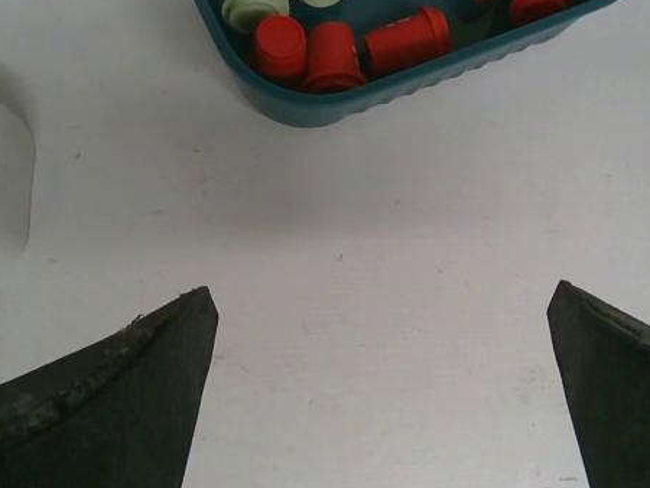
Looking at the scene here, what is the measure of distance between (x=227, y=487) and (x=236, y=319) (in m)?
0.082

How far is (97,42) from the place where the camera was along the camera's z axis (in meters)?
0.313

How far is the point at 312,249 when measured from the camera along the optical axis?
309 millimetres

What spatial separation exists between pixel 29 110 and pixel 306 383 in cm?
20.7

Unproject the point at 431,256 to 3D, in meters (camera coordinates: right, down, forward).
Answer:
(0.060, 0.007, 0.316)

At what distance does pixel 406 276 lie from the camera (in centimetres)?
31.3

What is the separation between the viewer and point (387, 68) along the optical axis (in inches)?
12.15

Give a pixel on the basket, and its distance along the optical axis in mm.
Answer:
[314,107], 256 mm

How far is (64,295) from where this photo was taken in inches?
11.47

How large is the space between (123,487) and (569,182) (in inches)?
12.10

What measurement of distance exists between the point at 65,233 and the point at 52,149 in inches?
1.82

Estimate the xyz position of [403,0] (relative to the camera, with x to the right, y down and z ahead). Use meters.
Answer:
(0.048, -0.148, 0.334)

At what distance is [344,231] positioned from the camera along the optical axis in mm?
312

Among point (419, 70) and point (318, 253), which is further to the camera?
point (318, 253)

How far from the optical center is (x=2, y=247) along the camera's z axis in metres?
0.275

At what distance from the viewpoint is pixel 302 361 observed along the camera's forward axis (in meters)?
0.299

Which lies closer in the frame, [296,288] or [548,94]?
[296,288]

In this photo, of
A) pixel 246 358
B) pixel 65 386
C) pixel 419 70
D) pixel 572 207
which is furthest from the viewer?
pixel 572 207
